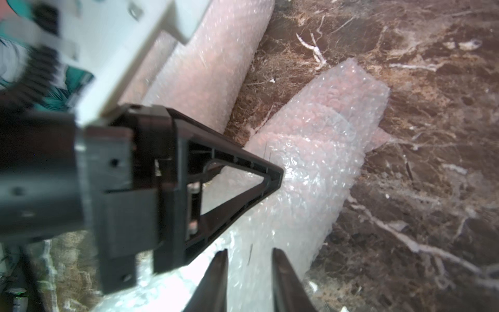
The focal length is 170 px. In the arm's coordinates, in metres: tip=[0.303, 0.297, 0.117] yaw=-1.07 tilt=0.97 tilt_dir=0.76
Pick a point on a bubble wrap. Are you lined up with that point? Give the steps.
Bubble wrap: at (229, 40)
Spot straight below the gripper: (282, 256)
Error right in the image ≈ -0.036 m
Error up in the image ≈ 0.236 m
Image right, in the arm's axes = (cos(yaw), sin(yaw)) = (cos(-1.07), sin(-1.07)) = (0.480, -0.877)
Image up, in the arm's axes = (-sin(yaw), cos(yaw)) = (0.877, 0.480)
Move = error right × image right + error up × image up = -0.036 × (0.480, -0.877) + 0.236 × (0.877, 0.480) = (0.190, 0.145) m
Goal = tip + move = (0.303, 0.297) + (0.190, 0.145) = (0.493, 0.442) m
Length of the move = √(0.190² + 0.145²) = 0.239 m
Lined up (within 0.02 m)? 0.239 ≥ 0.02, so no
